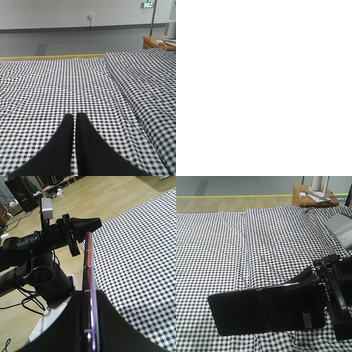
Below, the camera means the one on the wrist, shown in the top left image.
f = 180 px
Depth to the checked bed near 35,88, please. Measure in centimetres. 104.0cm
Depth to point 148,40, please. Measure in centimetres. 194.2cm
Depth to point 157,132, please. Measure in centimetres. 66.6cm
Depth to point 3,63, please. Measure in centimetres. 138.5cm
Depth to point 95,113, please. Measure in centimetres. 84.5cm
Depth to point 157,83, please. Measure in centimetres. 95.6cm
